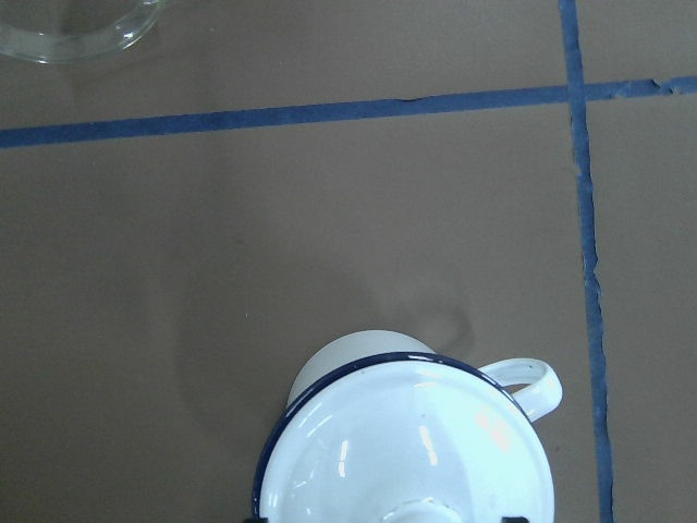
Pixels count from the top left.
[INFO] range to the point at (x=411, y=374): 6.7 inches
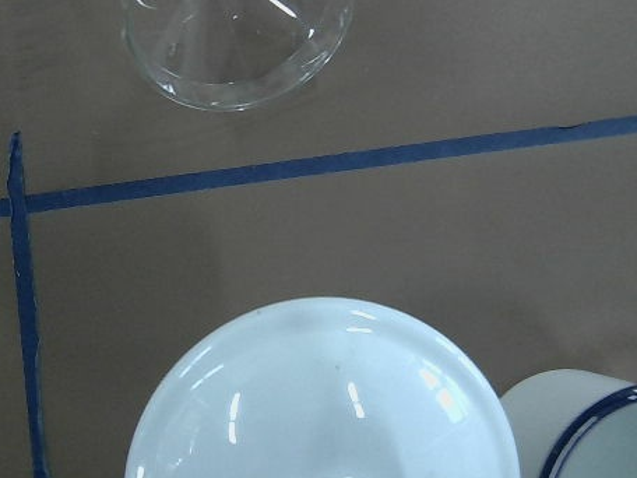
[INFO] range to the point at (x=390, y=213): 13.8 inches
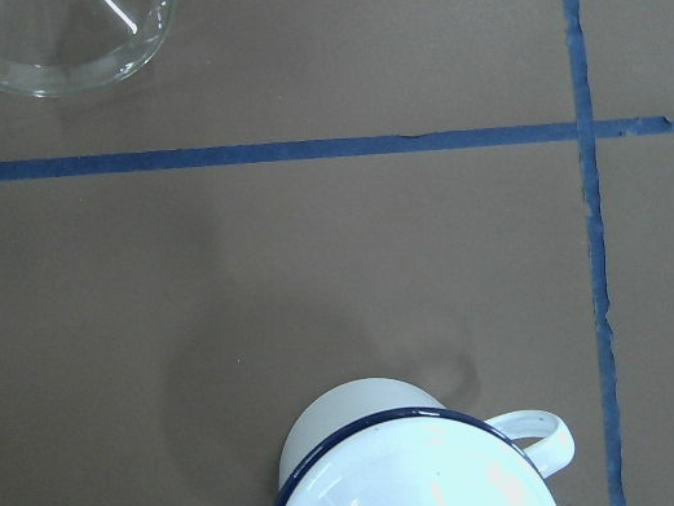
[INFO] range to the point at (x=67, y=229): 11.9 inches
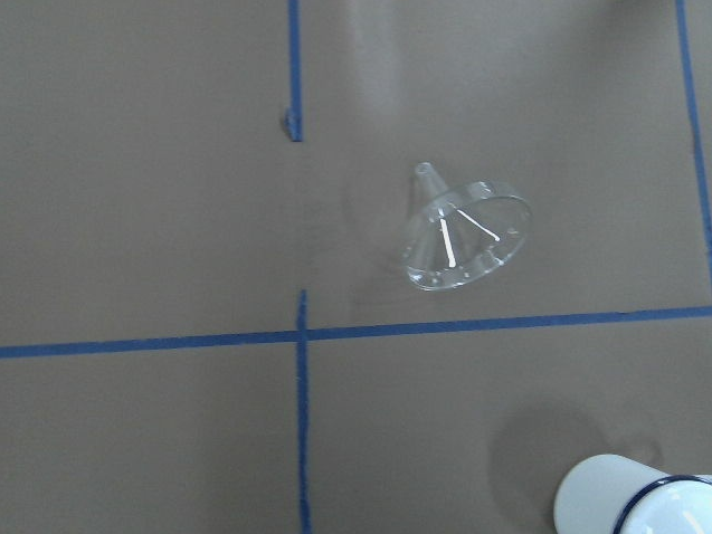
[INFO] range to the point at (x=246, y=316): 16.1 inches
